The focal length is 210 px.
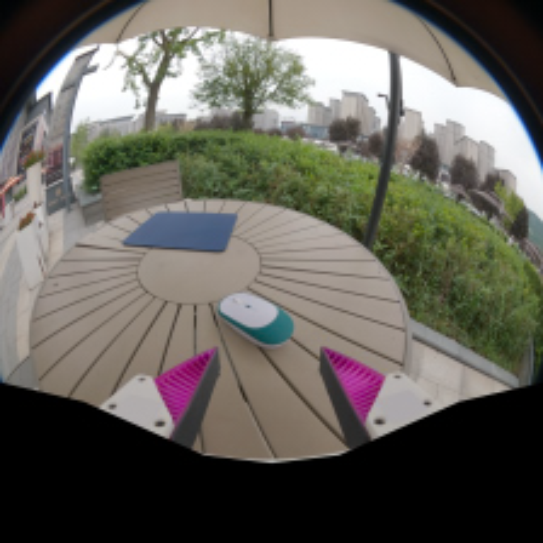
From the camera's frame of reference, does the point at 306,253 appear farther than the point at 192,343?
Yes

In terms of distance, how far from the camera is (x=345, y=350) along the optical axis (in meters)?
0.248

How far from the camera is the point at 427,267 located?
1322mm

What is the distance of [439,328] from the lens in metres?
1.230

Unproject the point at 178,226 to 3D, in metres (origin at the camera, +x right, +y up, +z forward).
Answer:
(-0.235, 0.110, 0.489)

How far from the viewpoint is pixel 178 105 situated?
320.8 centimetres

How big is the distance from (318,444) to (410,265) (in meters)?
1.612

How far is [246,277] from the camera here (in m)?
0.353

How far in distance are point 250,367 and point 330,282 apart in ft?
0.703

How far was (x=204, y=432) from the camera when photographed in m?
0.146

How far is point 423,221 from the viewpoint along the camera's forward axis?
50.83 inches

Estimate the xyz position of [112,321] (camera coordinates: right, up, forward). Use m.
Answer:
(-0.224, -0.071, 0.229)

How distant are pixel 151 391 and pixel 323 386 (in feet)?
0.595

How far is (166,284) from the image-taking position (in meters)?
0.311

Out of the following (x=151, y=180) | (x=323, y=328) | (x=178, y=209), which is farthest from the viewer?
(x=151, y=180)

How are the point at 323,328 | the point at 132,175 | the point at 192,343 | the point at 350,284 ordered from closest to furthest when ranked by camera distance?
the point at 192,343 < the point at 323,328 < the point at 350,284 < the point at 132,175

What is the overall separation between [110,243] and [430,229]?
1.858 m

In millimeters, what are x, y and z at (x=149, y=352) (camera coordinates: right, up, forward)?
(-146, -98, 207)

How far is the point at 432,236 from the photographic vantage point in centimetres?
130.3

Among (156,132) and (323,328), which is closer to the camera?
(323,328)

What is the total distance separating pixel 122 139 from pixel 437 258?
4.146 m

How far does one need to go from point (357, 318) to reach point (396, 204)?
1.510 m

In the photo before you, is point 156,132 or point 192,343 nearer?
point 192,343
